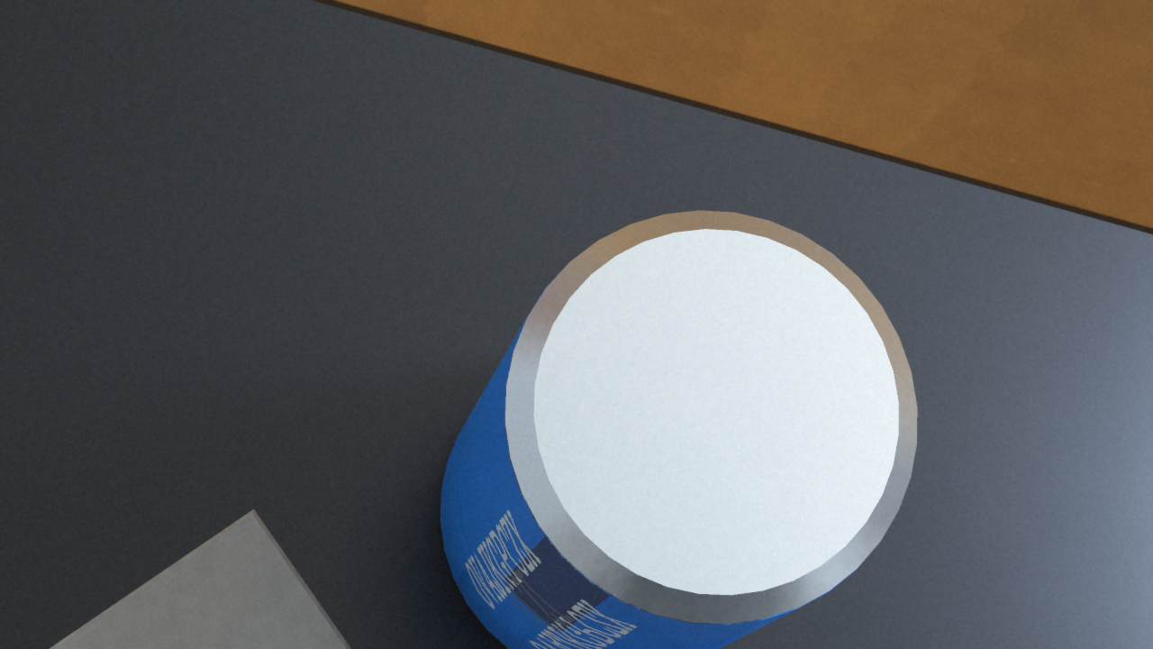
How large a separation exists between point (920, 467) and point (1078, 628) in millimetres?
45

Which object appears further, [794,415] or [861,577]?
[861,577]

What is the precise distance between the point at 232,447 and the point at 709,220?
141 millimetres

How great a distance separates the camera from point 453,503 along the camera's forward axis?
0.540 meters

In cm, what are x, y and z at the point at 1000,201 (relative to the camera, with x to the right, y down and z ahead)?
(8.7, -2.5, 60.0)

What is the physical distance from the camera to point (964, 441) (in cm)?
58.9

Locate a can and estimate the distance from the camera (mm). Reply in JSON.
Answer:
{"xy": [680, 442], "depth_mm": 456}

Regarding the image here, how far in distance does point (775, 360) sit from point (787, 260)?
16 mm

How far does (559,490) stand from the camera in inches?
17.78

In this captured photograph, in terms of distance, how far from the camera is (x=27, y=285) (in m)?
0.570

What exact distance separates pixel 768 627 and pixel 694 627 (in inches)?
4.60

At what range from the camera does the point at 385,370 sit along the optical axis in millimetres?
576

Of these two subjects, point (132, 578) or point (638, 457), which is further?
point (132, 578)

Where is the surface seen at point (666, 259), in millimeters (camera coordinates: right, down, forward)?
(14, -10, 461)

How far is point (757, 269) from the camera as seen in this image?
46.3 centimetres

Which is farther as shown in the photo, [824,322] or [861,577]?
[861,577]

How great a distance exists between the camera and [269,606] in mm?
537

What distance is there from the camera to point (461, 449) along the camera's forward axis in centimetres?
53.3
